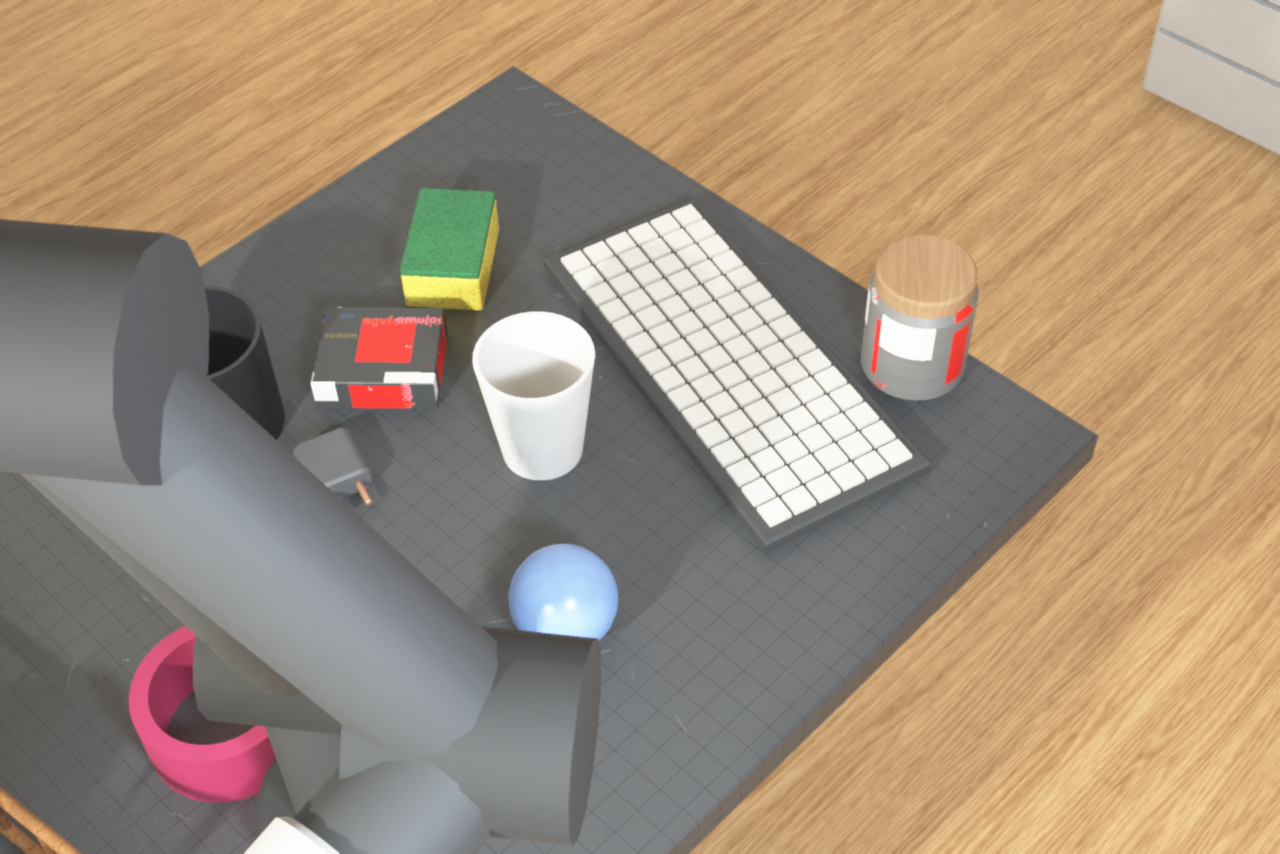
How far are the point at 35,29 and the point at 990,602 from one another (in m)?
1.64

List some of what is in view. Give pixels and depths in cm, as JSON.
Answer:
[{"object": "sponge", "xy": [450, 249], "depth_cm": 125.6}, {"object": "charger", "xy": [337, 463], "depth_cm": 115.3}]

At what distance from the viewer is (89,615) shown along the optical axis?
1.10m

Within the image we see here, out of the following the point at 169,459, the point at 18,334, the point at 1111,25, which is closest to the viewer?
the point at 18,334

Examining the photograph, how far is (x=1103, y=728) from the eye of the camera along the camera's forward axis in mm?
1804

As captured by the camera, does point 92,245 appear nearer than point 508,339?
Yes

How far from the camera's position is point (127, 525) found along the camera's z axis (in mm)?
551

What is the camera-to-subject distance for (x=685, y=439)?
1.17 meters

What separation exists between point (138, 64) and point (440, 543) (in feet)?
5.34

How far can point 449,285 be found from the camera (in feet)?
4.10

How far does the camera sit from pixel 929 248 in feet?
3.82

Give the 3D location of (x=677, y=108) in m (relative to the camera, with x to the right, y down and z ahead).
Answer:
(0.052, -0.445, 2.444)

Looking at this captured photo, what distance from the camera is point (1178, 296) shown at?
86.41 inches

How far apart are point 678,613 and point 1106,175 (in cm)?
145.2

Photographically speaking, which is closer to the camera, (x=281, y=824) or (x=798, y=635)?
(x=281, y=824)

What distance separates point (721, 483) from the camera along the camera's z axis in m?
1.15

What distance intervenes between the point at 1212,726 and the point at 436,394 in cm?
100.1

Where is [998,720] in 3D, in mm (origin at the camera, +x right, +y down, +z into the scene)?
(371, 304, 1812)
